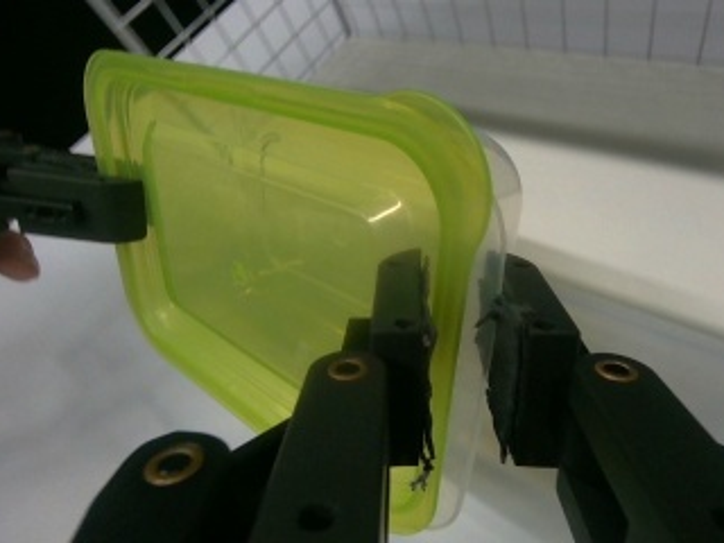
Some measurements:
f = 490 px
Where in the image can you see the container?
x=265, y=216
Is the spot at x=492, y=356 more distant from the camera than 50 mm?
yes
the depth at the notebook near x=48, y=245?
This photo doesn't show any notebook.
